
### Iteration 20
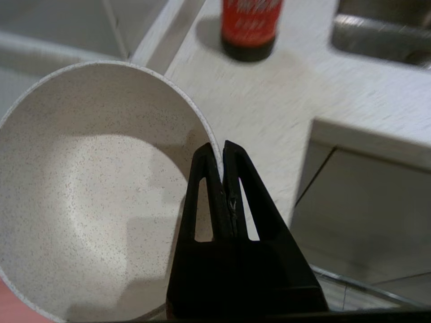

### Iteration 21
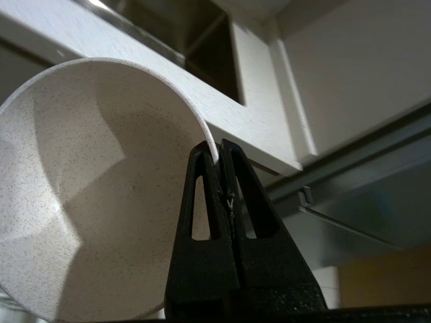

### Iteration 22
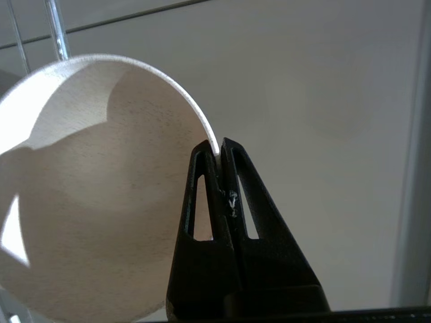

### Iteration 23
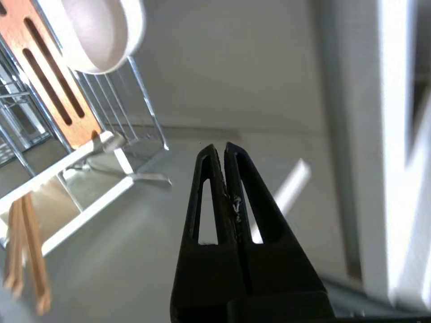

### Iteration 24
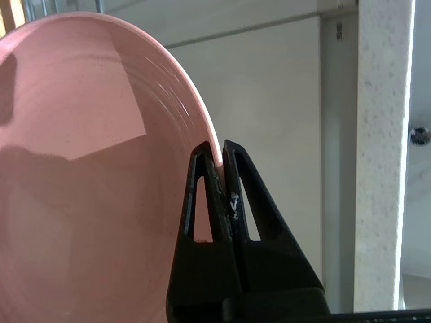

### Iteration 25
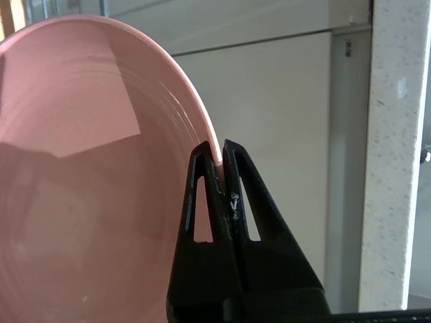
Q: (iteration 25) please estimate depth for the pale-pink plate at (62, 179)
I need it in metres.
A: Somewhere near 0.178 meters.
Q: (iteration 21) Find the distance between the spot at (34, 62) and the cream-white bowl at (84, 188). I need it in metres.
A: Just about 0.360 meters.
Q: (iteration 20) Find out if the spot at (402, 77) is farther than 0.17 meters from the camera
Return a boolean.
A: True
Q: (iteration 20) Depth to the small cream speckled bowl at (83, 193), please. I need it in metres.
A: Roughly 0.176 meters from the viewpoint.
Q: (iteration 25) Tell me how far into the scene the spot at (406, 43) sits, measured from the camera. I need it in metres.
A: 0.248 meters.
